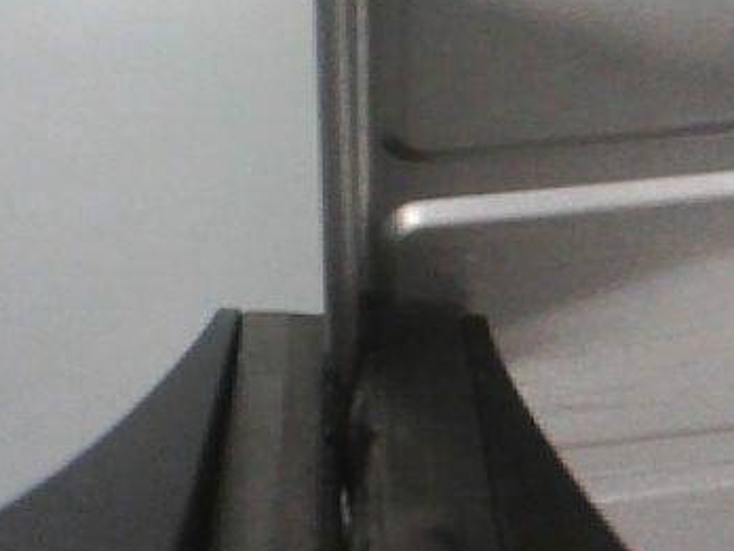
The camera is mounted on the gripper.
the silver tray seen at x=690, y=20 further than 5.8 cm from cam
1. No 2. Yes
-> 2. Yes
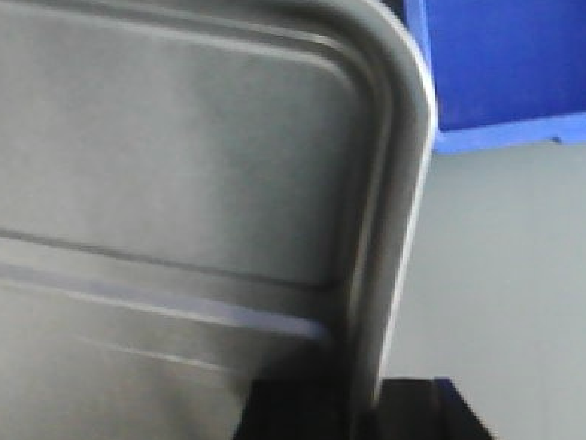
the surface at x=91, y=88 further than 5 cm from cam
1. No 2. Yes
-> 2. Yes
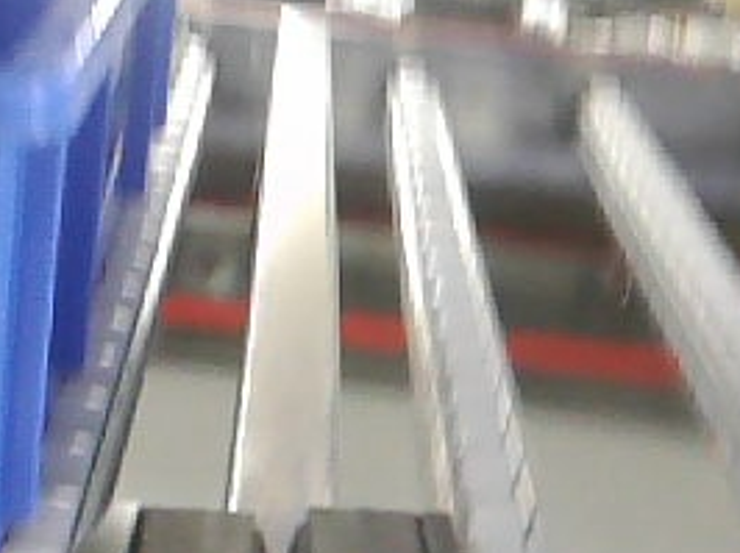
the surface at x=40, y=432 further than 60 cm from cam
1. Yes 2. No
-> 2. No
